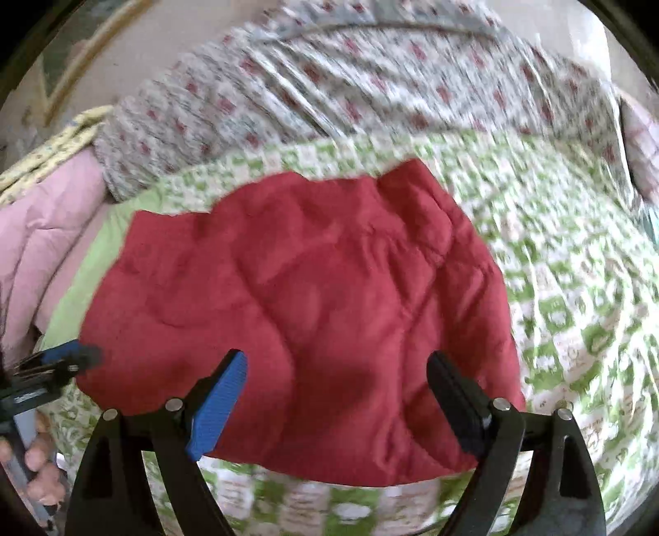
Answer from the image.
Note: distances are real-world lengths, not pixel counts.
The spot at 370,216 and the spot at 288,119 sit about 0.41 m from each other.
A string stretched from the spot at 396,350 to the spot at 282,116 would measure 0.52 m.
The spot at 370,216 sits 0.20 m from the camera.
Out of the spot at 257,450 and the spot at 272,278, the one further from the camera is the spot at 272,278.
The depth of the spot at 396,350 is 0.14 m.
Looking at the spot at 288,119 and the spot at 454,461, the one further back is the spot at 288,119.
